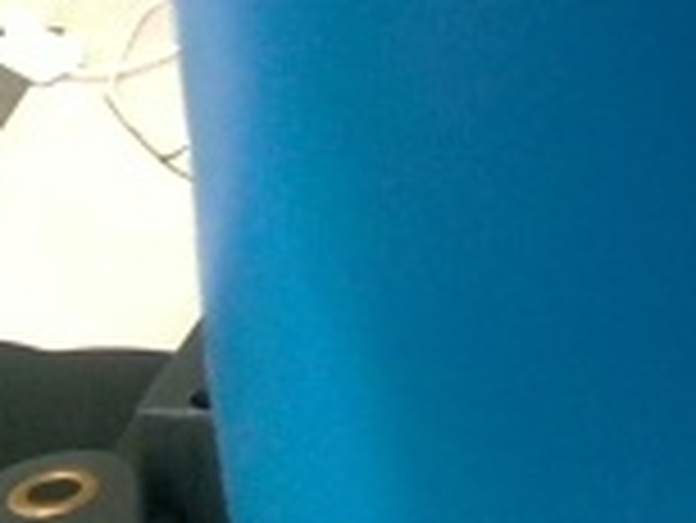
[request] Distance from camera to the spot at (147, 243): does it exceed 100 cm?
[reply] Yes
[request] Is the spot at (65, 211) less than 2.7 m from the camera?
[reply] Yes
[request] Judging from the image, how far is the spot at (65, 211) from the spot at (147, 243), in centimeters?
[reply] Around 17.3 cm, point to point.
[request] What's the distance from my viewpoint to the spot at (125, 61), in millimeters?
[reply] About 1931 mm from the camera.
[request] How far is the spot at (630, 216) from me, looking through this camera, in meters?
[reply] Depth: 0.045 m.
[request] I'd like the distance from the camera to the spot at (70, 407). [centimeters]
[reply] I'd estimate 40.9 cm.
